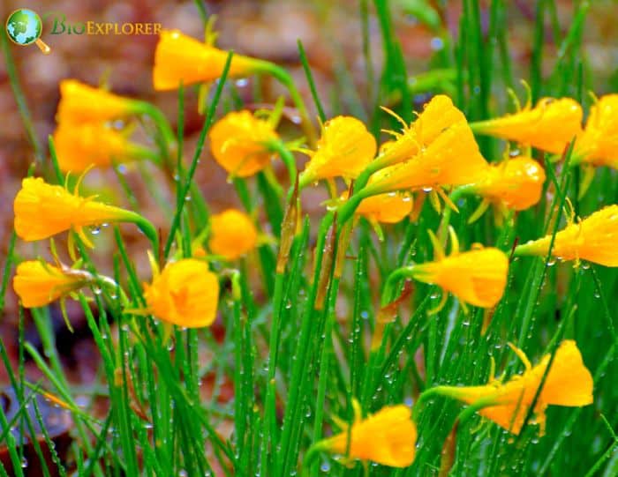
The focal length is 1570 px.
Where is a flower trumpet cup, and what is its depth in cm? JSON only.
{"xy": [526, 388], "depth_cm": 36.3}
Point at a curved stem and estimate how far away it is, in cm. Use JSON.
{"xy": [293, 95], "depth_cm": 49.4}
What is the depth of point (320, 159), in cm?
39.0
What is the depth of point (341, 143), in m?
0.387
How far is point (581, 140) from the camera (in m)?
0.434
